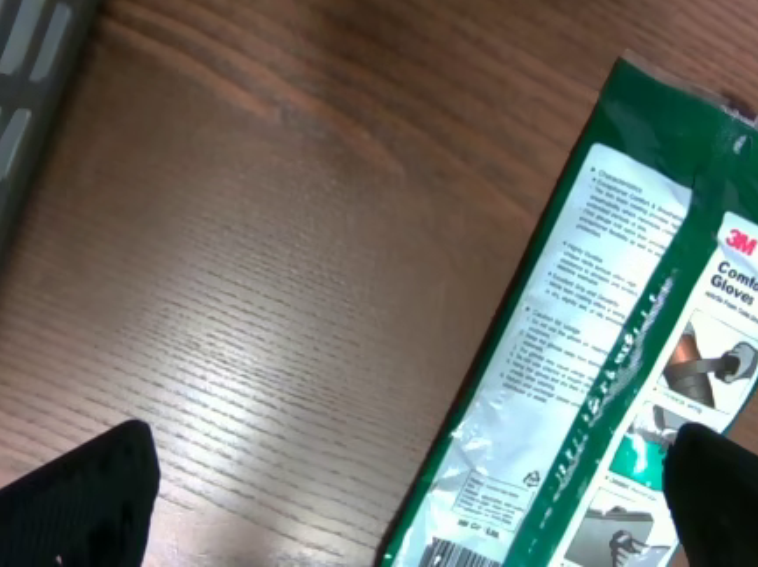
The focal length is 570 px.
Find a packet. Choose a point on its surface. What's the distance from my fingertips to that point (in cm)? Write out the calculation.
Where the fingertips would meet: at (402, 454), depth ≈ 9.5 cm
Packet: at (692, 228), depth ≈ 25.4 cm
Ahead = object depth - fingertip depth = 25.4 - 9.5 = 15.9 cm
Right of the fingertips ≈ 12.9 cm
Down from the fingertips ≈ -4.5 cm
Total distance = √(ahead² + right² + down²) = √(15.9² + 12.9² + (-4.5)²) = 21.0 cm
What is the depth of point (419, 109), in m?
0.248
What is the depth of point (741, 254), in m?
0.258
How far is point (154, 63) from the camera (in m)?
0.235
